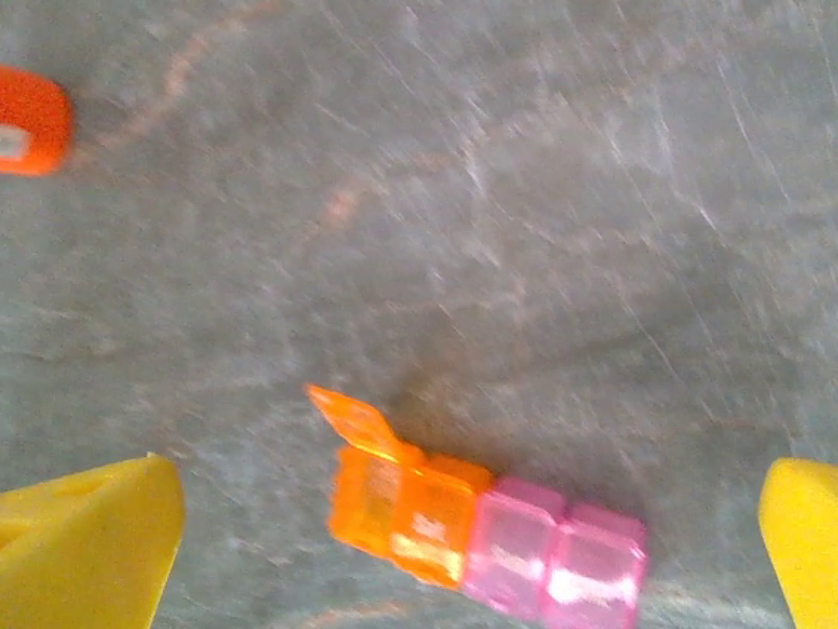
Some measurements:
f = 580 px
Hey, can you tell me whether the gripper is to the left of the pink box seen at (517,514)? Write 1 for yes and 0 for no.

1

Horizontally in the frame, is the hand to the right or left of the orange container seen at (401,503)?

right

Left or right: which way does the pink box seen at (517,514) travel to reach the orange bottle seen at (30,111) in this shot?

left

Which way in the image, up or down, should the robot move the orange bottle to put it at the pink box seen at (517,514)?

down

